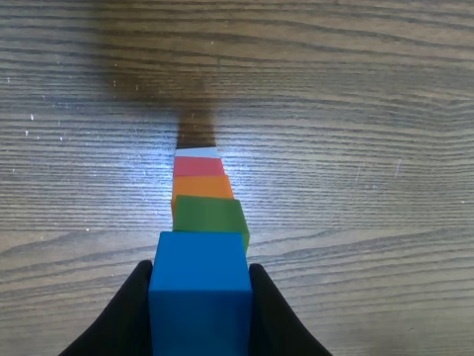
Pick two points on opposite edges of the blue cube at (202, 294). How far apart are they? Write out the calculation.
Physical size ≈ 2.5 cm
Edge pixels: (148, 294), (251, 294)
Apparent size = 251 − 148 = 103 px
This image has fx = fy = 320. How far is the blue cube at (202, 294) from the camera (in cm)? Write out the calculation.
Depth = focal length × physical size ÷ apparent size = 320 × 2.5 ÷ 103 = 7.8 cm
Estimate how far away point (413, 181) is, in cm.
21.8
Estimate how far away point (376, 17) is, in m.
0.178
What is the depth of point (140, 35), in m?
0.178
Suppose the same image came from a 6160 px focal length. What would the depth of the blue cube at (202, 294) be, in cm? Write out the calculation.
Depth = focal length × physical size ÷ apparent size = 6160 × 2.5 ÷ 103 = 149.5 cm
